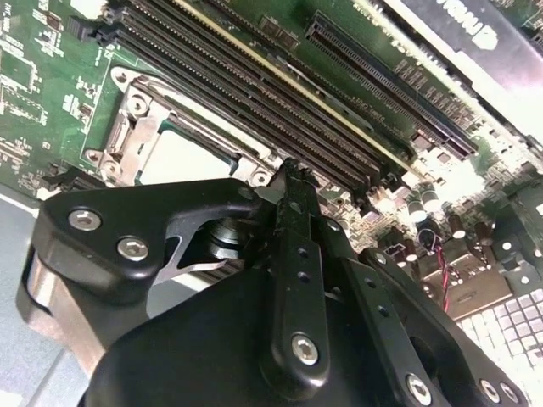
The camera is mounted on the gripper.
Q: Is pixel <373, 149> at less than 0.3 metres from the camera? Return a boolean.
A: True
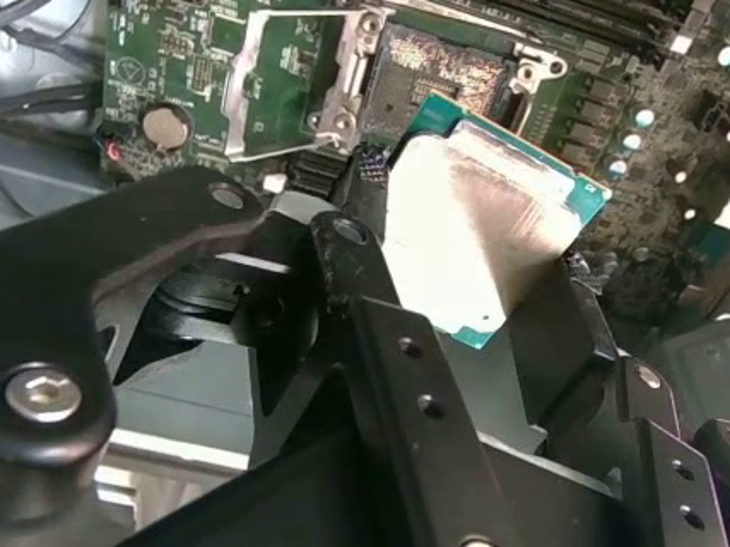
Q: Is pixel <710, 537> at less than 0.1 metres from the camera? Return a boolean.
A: True
